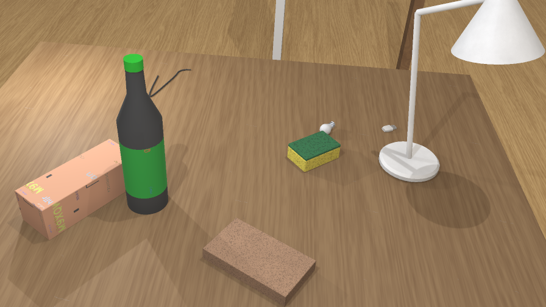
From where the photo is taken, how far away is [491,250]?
3.298 feet

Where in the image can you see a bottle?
[141,143]

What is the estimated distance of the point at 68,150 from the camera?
1.158m

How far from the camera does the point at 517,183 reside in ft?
3.808

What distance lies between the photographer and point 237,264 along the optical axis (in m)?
0.910

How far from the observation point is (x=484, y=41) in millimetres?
891

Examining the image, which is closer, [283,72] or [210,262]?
[210,262]

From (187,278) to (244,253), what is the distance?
10.1 cm

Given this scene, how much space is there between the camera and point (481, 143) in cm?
126.8

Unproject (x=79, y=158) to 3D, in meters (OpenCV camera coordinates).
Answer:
(-0.358, 0.008, 1.032)

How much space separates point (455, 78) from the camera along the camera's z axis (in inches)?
59.19

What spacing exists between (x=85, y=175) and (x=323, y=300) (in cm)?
47.1

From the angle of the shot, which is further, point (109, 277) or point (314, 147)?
point (314, 147)

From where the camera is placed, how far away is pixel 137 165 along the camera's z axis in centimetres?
95.4

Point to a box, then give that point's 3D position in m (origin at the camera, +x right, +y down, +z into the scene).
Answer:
[72, 190], at (-0.345, 0.064, 0.962)

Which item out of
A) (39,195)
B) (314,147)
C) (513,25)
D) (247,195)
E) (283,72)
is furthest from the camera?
(283,72)

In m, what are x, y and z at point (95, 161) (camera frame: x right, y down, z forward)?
(-0.326, 0.015, 1.027)

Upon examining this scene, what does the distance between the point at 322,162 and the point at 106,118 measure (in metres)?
0.496

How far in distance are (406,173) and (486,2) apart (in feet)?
1.237
